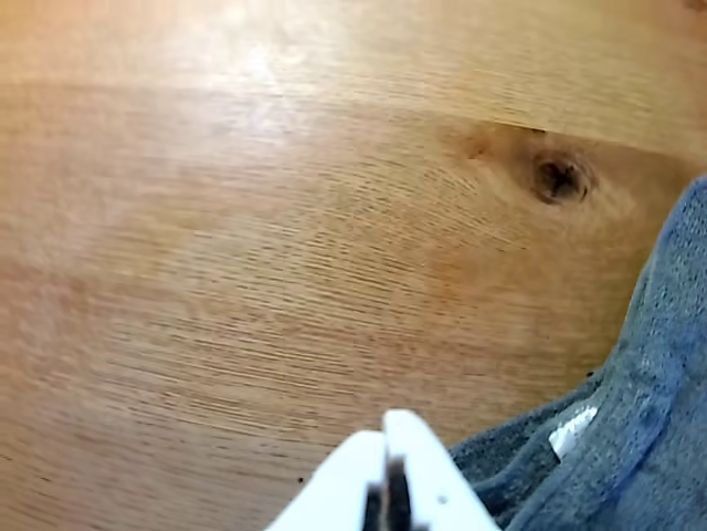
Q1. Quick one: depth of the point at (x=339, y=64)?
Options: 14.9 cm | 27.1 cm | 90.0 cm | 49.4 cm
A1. 14.9 cm

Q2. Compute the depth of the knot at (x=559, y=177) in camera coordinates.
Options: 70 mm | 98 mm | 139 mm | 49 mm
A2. 139 mm

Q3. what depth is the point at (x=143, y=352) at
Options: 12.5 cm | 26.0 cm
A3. 12.5 cm

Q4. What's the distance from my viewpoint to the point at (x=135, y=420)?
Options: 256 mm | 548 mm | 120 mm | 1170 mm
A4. 120 mm

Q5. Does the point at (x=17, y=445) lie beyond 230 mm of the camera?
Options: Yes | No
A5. No

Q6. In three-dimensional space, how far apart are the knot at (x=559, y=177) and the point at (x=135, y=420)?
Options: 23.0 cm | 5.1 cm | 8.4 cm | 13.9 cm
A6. 13.9 cm

